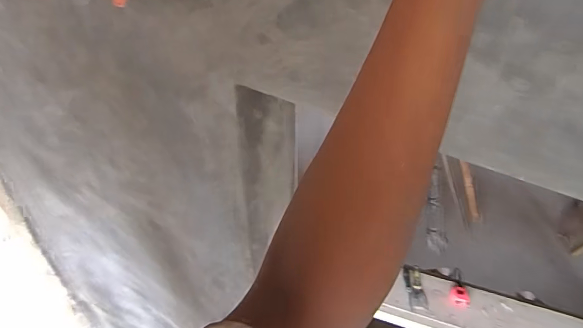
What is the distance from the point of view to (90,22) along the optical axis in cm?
57.5

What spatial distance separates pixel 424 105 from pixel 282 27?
0.246 m

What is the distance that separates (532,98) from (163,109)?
47.6cm

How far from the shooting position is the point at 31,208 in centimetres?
120.9

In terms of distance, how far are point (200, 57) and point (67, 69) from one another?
32.5cm

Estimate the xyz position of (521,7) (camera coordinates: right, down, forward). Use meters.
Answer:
(0.166, -0.113, 0.269)

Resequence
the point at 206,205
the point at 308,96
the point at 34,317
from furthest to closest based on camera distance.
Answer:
the point at 34,317 > the point at 206,205 > the point at 308,96

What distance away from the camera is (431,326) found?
1503 mm

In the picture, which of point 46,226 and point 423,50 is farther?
point 46,226

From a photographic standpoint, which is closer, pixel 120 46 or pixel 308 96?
pixel 308 96

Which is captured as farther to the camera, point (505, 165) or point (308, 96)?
point (308, 96)

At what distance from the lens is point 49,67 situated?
707 millimetres

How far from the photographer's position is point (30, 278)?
4.236ft

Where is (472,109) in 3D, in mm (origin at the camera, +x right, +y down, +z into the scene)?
(159, -48, 332)

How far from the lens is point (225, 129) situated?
20.93 inches

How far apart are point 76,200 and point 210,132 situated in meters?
0.600

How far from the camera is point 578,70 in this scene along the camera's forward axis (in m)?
0.271

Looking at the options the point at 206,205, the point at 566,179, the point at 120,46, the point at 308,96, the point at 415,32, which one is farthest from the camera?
the point at 206,205

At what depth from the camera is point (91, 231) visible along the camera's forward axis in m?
1.081

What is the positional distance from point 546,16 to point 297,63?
22.6 cm

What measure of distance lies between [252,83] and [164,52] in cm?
13.7

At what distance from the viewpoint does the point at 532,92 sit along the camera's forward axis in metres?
0.296

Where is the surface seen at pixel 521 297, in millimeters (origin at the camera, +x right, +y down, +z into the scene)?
(973, 567, 1588)
